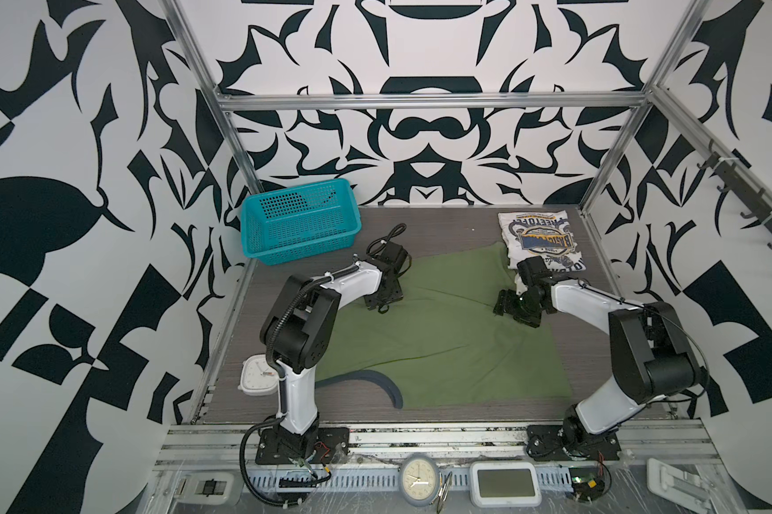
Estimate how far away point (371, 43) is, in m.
0.853
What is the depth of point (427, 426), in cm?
78.0
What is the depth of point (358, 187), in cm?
121.4
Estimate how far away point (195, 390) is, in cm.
87.7
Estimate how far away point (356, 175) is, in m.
1.167
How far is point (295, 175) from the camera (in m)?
1.178
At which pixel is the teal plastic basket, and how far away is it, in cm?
(279, 225), 118.3 cm
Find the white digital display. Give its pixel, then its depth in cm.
(505, 484), 67.0 cm
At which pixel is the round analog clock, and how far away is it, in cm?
(418, 474), 68.0 cm
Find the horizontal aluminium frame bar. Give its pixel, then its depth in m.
(499, 100), 0.957 m
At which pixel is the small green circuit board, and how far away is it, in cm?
(590, 481), 71.5 cm
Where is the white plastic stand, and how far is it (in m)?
(670, 482), 0.689 m
